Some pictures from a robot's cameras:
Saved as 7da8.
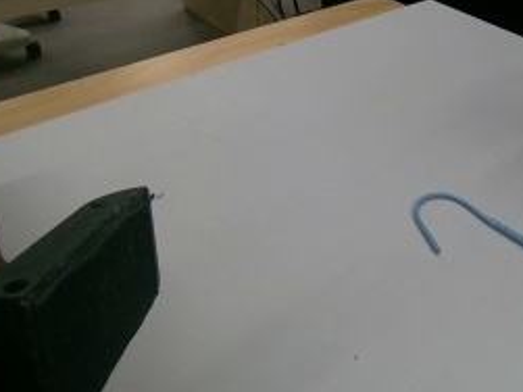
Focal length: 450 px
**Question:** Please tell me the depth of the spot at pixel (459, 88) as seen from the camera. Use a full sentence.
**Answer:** The depth of the spot at pixel (459, 88) is 17.8 inches.

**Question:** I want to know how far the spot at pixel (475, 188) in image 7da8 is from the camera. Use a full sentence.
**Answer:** Along the camera's viewing axis, the spot at pixel (475, 188) in image 7da8 is 13.5 inches out.

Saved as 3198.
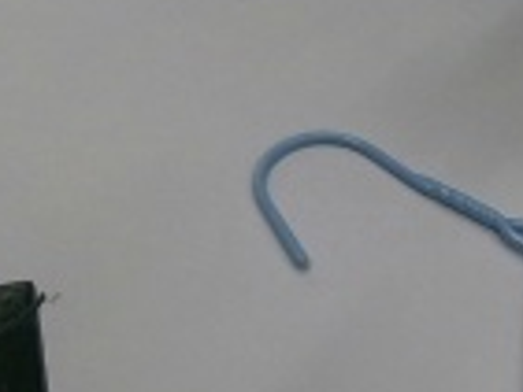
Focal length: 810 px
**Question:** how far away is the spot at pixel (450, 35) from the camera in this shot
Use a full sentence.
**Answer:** The depth at the spot at pixel (450, 35) is 13.1 inches.

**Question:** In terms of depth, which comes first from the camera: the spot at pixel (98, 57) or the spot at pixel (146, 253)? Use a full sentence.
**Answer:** Of the spot at pixel (98, 57) and the spot at pixel (146, 253), the shallower in depth is the spot at pixel (146, 253).

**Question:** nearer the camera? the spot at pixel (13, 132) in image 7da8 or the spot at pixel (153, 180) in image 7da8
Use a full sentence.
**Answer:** Of the spot at pixel (13, 132) in image 7da8 and the spot at pixel (153, 180) in image 7da8, the shallower in depth is the spot at pixel (153, 180) in image 7da8.

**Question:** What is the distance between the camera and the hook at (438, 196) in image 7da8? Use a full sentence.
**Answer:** The z-distance from the camera to the hook at (438, 196) in image 7da8 is 13.3 inches.

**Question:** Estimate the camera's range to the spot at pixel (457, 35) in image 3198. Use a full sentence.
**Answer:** The spot at pixel (457, 35) in image 3198 lies at roughly 13.1 inches from the camera.

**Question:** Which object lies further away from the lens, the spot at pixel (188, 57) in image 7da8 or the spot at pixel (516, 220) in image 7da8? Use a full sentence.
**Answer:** Of the two, the spot at pixel (188, 57) in image 7da8 and the spot at pixel (516, 220) in image 7da8, the farther is the spot at pixel (188, 57) in image 7da8.

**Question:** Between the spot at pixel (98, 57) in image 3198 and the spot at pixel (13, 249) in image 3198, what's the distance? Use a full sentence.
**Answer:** The 3D distance between the spot at pixel (98, 57) in image 3198 and the spot at pixel (13, 249) in image 3198 comes to 3.8 inches.

